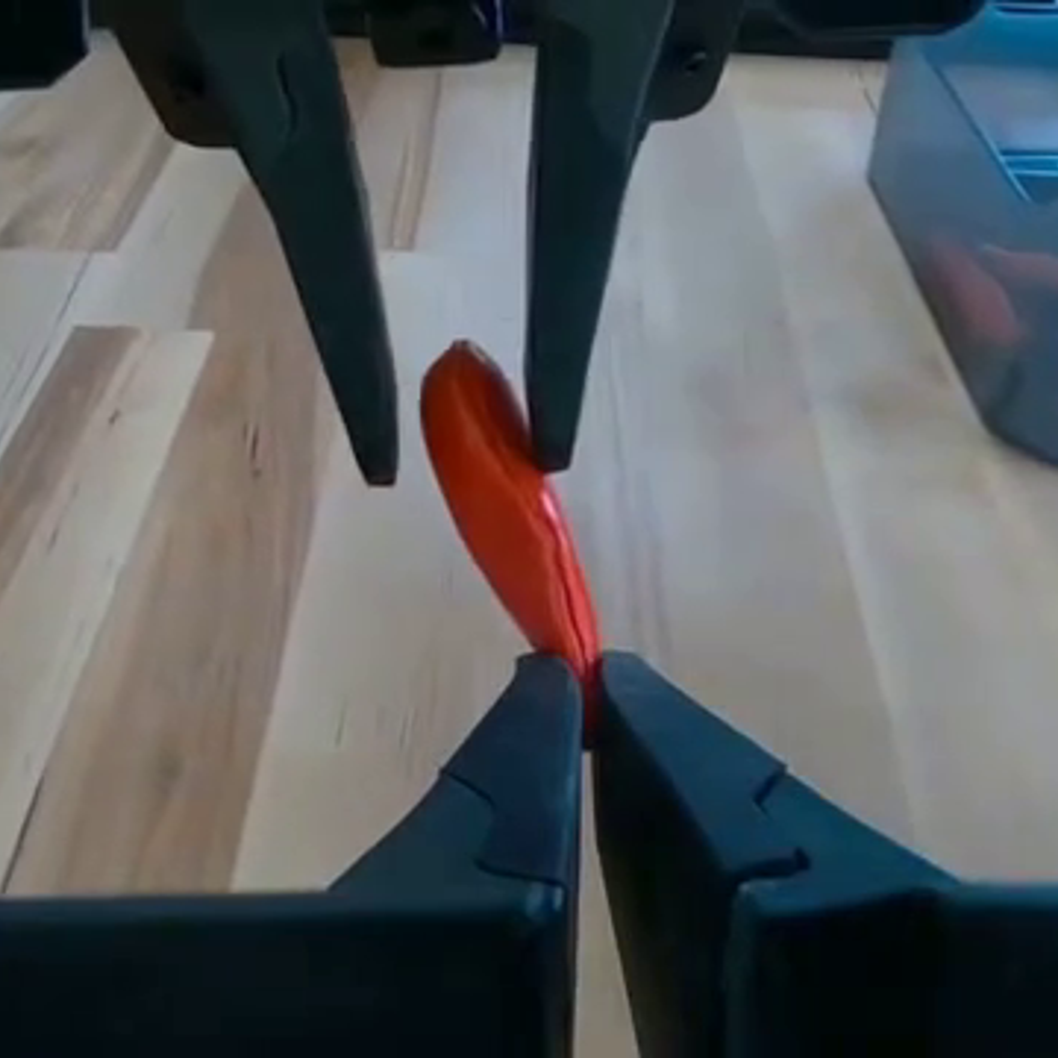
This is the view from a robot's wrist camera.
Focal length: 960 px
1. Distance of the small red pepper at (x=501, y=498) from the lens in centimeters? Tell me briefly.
11.8 cm, roughly.
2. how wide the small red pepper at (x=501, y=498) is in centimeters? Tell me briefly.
1.2 cm wide.
